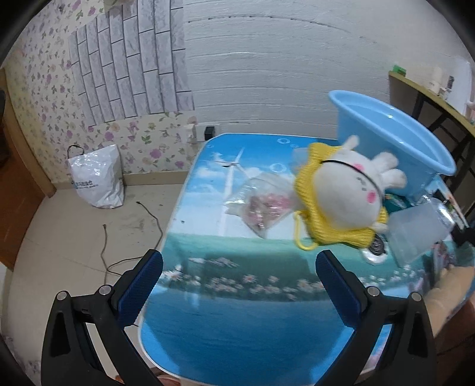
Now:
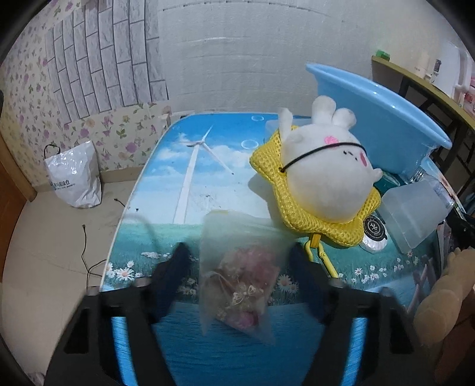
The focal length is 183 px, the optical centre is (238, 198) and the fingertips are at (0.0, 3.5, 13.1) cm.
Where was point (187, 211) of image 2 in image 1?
[226, 225]
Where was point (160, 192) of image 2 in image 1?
[201, 207]
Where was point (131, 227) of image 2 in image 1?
[177, 237]
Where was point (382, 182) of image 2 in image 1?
[388, 205]
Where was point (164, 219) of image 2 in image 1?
[206, 231]
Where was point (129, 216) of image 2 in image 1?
[176, 227]
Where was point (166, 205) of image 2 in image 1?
[208, 219]
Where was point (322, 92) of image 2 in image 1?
[342, 121]
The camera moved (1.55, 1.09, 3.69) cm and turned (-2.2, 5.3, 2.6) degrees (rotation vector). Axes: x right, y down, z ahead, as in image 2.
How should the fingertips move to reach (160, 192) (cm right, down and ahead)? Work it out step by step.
In image 1: (201, 207)
Lens distortion: too large to triangulate
Depth by eye ≈ 16.5 cm
Right of the camera ≈ -7.6 cm
Down from the camera ≈ -0.6 cm
Offset = (right, down, depth) − fingertips = (-7.6, -0.6, 16.5) − (0.0, 3.5, 13.1) = (-7.6, -4.1, 3.4) cm
Between the fingers? no
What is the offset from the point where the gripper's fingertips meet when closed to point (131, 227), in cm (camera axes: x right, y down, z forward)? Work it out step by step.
In image 1: (177, 237)
Lens distortion: too large to triangulate
Depth by eye ≈ 13.7 cm
Right of the camera ≈ -9.3 cm
Down from the camera ≈ 2.5 cm
Offset = (right, down, depth) − fingertips = (-9.3, 2.5, 13.7) − (0.0, 3.5, 13.1) = (-9.3, -1.0, 0.6) cm
Between the fingers? no
